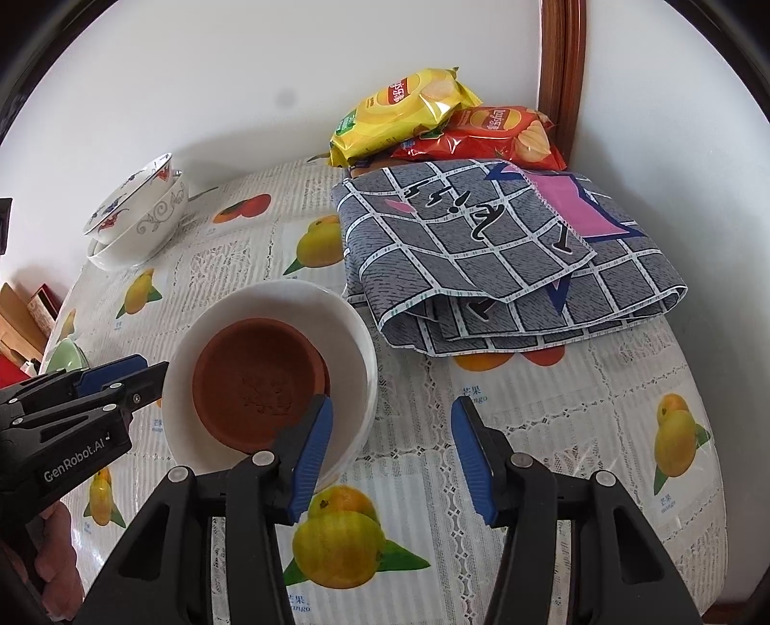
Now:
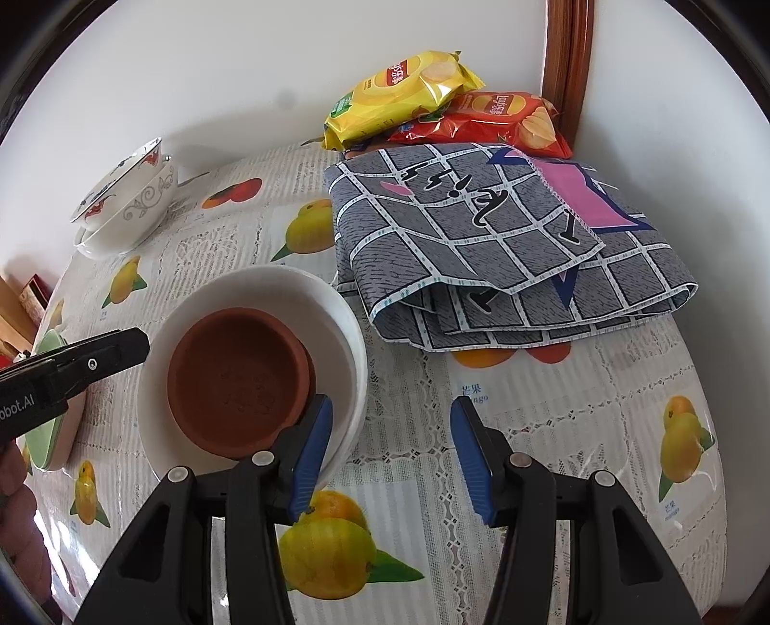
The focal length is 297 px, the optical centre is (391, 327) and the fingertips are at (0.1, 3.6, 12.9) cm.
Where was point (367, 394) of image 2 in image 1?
[376, 396]
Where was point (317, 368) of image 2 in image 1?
[330, 372]
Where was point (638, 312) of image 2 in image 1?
[629, 315]
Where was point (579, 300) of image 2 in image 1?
[572, 306]
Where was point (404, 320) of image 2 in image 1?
[409, 328]
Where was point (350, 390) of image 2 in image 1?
[361, 392]
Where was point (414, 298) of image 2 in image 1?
[417, 308]
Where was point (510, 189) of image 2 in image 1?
[506, 203]
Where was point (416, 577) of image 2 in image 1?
[422, 565]
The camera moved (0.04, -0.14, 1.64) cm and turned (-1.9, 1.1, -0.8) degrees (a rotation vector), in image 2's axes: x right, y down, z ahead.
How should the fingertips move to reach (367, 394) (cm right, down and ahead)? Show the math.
Same point in image 1: (376, 396)
Lens distortion: small
Corrected for the turn = (376, 396) rotated by (1.9, -1.1, 0.8) degrees = (370, 386)
Shift in y = 386 − 394 = -8 px, too small to triangulate
Depth by eye ≈ 10.7 cm
Right of the camera = (x − centre x) × depth / focal length = (367 − 391) × 10.7 / 297 = -0.9 cm
Down from the camera = (y − centre y) × depth / focal length = (394 − 327) × 10.7 / 297 = 2.4 cm
Offset = (right, down, depth) − fingertips = (-0.9, 2.4, 10.7) − (0.1, 3.6, 12.9) = (-1.0, -1.2, -2.2) cm
Would closing now pinch that exact spot? maybe
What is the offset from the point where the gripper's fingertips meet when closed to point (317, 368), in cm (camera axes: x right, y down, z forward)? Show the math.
Same point in image 1: (330, 372)
Lens distortion: small
Corrected for the turn = (330, 372) rotated by (1.9, -1.1, 0.8) degrees = (324, 361)
Shift in x = 324 − 317 = 7 px, too small to triangulate
Depth by eye ≈ 13.7 cm
Right of the camera = (x − centre x) × depth / focal length = (317 − 391) × 13.7 / 297 = -3.4 cm
Down from the camera = (y − centre y) × depth / focal length = (368 − 327) × 13.7 / 297 = 1.9 cm
Offset = (right, down, depth) − fingertips = (-3.4, 1.9, 13.7) − (0.1, 3.6, 12.9) = (-3.5, -1.7, 0.8) cm
Would closing now pinch that exact spot? maybe
